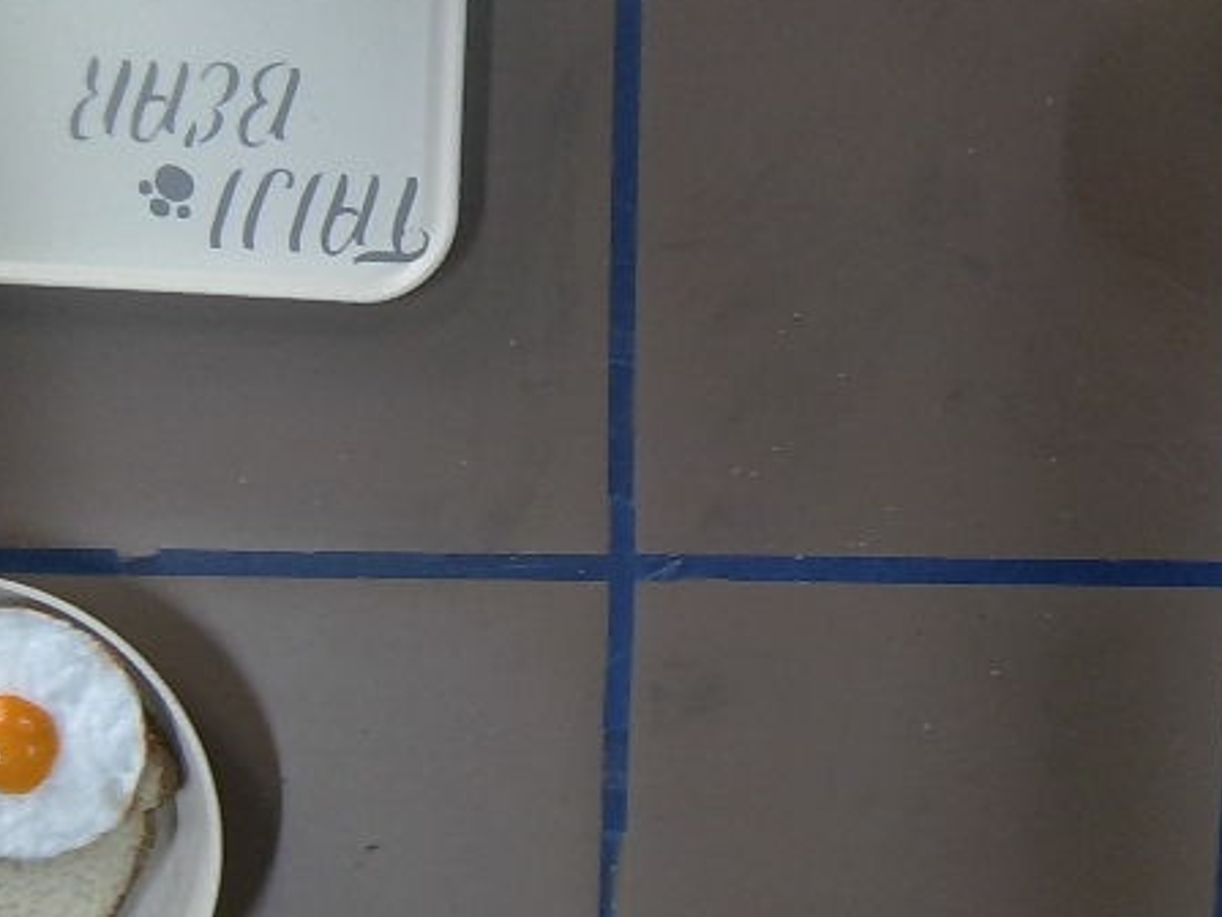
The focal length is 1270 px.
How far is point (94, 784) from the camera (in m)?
0.46
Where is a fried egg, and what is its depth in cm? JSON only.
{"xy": [20, 719], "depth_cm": 45.1}
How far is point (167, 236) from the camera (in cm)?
46.5
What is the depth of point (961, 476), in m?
0.47
